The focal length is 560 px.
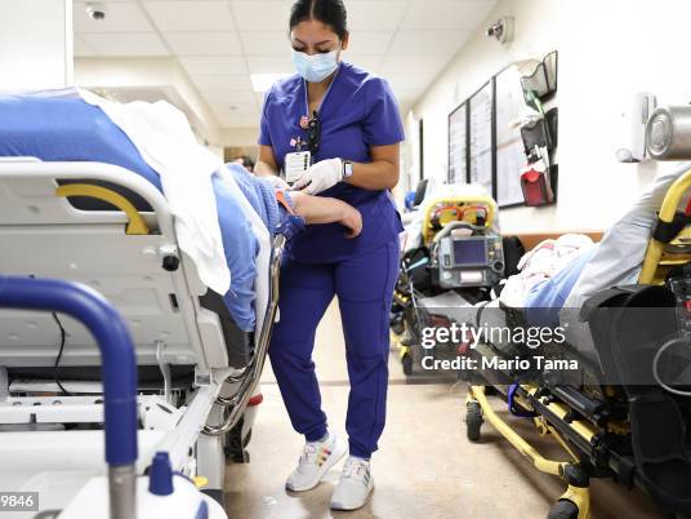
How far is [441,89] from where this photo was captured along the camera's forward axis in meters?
6.48

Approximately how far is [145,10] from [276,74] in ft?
6.85

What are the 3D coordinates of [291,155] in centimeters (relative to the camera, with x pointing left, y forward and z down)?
(16, 165, -31)

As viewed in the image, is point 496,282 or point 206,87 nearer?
point 496,282

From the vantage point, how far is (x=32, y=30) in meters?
2.00

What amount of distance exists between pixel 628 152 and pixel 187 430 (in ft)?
7.80

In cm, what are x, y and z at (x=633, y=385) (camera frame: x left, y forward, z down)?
(-59, 117, 26)

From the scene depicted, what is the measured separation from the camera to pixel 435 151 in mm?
6865

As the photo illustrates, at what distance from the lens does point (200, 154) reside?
0.93m

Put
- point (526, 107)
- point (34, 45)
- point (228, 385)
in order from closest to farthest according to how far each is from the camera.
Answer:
1. point (228, 385)
2. point (34, 45)
3. point (526, 107)

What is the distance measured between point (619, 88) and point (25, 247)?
9.18 feet

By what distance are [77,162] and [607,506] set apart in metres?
1.67

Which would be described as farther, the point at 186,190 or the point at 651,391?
the point at 651,391

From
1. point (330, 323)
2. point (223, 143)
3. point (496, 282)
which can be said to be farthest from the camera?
point (223, 143)

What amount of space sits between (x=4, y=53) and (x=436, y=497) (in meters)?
2.00

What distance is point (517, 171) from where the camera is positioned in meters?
4.09

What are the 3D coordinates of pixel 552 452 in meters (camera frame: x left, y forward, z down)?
(-0.76, 2.07, 0.71)

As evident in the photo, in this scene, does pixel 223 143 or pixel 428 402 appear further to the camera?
pixel 223 143

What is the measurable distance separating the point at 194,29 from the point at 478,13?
98.2 inches

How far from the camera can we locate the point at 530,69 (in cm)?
373

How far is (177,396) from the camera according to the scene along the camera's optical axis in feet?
3.95

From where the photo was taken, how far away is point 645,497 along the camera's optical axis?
173 cm

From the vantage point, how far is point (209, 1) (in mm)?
4414
